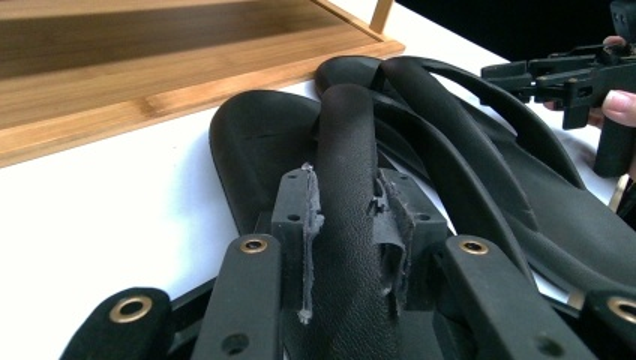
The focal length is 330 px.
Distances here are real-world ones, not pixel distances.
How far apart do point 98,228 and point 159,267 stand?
41mm

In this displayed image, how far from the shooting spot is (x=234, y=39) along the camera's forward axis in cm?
32.9

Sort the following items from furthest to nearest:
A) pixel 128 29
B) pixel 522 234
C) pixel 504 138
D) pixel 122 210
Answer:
pixel 128 29
pixel 504 138
pixel 522 234
pixel 122 210

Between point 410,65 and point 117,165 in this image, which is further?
point 410,65

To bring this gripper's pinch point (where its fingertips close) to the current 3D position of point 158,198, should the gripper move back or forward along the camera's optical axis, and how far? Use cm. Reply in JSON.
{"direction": "forward", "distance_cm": 7.4}

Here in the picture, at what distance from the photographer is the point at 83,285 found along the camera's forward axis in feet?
0.48

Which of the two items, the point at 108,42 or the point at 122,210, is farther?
the point at 108,42

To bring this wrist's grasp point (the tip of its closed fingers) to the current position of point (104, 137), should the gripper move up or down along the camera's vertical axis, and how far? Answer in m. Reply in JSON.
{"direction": "up", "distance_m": 0.035}

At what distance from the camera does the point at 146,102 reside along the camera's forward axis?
22.7cm

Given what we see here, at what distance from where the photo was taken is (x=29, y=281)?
14.4 cm

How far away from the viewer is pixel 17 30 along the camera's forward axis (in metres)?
0.26

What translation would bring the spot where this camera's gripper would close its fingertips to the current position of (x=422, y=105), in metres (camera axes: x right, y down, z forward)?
(0.060, -0.058, 0.105)

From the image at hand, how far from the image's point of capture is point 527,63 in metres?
0.32

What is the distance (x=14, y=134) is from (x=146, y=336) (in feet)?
0.68

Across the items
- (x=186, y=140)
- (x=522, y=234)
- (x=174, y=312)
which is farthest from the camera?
(x=186, y=140)

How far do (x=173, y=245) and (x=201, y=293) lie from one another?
0.377 feet

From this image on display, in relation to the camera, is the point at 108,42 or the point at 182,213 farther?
the point at 108,42

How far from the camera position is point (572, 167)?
24.6 cm

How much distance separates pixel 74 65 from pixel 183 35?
0.333 ft

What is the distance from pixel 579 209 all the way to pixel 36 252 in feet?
1.07

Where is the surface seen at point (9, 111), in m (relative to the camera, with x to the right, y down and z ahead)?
(-0.193, -0.043, 0.202)

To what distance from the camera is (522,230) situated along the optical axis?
8.00 inches

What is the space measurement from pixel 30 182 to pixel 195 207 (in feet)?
0.29

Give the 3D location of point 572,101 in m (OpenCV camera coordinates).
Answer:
(0.197, -0.061, 0.250)

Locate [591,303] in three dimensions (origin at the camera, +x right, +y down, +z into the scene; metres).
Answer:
(0.049, 0.022, 0.058)

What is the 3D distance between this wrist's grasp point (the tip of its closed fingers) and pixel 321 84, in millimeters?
199

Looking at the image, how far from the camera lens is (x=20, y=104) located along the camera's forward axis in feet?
0.68
